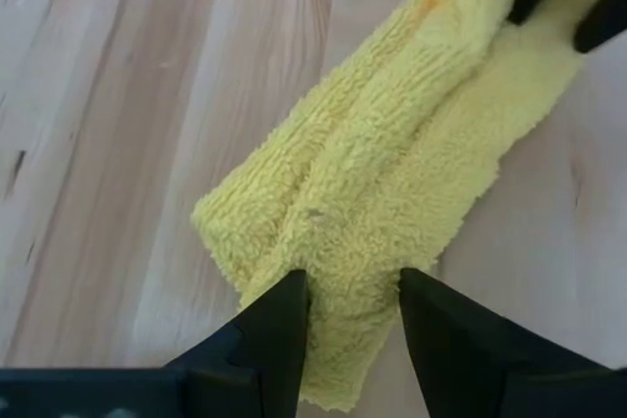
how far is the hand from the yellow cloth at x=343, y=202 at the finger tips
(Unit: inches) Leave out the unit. 0.9
